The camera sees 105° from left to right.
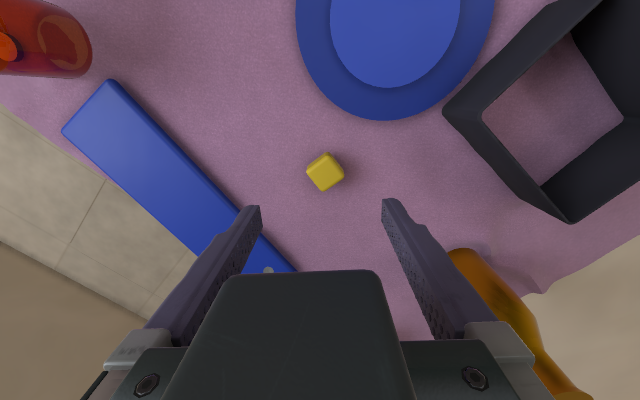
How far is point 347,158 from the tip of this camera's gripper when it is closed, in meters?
0.146

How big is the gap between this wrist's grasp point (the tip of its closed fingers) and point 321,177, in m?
0.117

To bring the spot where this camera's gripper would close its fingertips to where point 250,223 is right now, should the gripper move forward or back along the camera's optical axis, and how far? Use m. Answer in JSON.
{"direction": "back", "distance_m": 0.022}

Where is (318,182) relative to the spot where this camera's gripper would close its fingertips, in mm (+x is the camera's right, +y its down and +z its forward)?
(-2, -29, 114)

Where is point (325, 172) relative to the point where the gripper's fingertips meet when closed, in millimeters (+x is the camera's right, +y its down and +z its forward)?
(6, -39, 110)

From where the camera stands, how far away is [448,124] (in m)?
0.276

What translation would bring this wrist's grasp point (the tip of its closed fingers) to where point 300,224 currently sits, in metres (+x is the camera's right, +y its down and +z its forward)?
(-0.027, 0.024, 0.165)

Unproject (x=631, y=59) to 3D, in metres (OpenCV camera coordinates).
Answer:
(0.271, -0.122, 0.216)

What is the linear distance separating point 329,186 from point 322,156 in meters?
0.035

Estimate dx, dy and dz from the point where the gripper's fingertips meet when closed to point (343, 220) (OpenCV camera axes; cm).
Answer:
(3.1, 1.9, 16.2)

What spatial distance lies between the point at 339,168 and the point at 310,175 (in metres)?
0.034

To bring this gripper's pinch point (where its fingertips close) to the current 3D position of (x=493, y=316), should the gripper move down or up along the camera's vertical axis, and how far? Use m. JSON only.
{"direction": "down", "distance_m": 0.026}

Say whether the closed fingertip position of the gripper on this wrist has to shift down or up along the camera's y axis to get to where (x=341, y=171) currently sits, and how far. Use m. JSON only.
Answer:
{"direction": "up", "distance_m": 0.041}

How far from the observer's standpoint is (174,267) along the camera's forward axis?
49.71 inches

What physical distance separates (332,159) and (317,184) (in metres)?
0.033

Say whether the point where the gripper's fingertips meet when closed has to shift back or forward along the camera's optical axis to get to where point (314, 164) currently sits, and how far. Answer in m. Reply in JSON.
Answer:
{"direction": "forward", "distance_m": 0.109}

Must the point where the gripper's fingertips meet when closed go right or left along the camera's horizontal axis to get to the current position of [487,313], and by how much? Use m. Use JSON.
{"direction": "right", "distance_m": 0.050}

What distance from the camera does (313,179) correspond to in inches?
11.10

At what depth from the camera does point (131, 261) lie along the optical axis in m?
1.253

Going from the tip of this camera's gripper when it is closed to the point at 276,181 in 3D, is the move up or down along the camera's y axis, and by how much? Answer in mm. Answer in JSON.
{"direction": "up", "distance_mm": 32}
